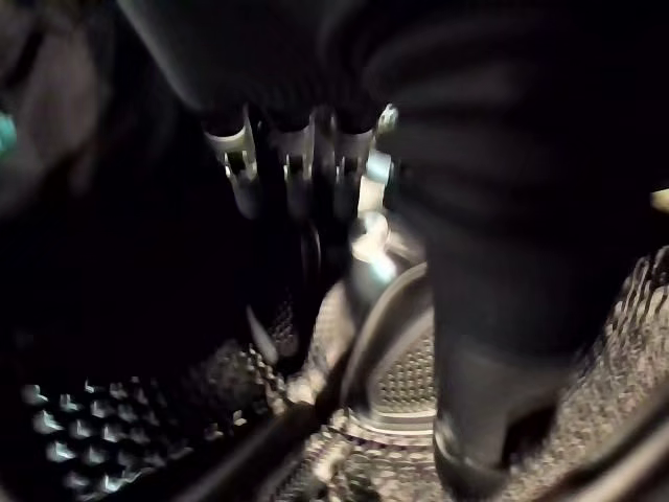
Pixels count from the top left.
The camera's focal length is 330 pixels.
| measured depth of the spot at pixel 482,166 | 4.8 centimeters |
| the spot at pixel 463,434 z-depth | 7.8 centimeters |
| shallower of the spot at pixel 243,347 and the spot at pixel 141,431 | The spot at pixel 141,431 |
